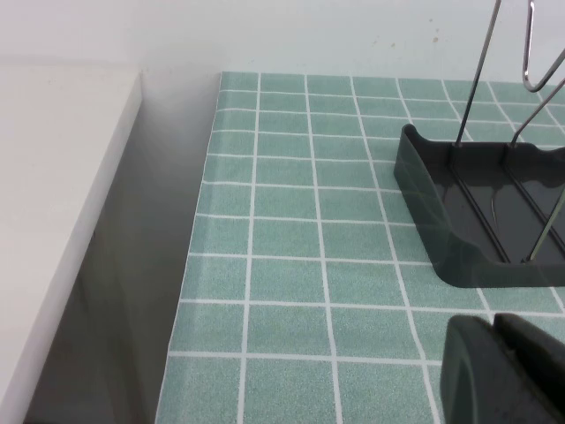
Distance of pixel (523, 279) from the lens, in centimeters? 35 cm
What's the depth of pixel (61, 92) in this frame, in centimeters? 54 cm
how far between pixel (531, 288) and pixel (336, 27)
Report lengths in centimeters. 35 cm
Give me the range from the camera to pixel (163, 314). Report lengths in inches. 33 in
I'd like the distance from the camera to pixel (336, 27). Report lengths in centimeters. 58 cm
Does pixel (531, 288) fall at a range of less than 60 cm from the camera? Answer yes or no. yes
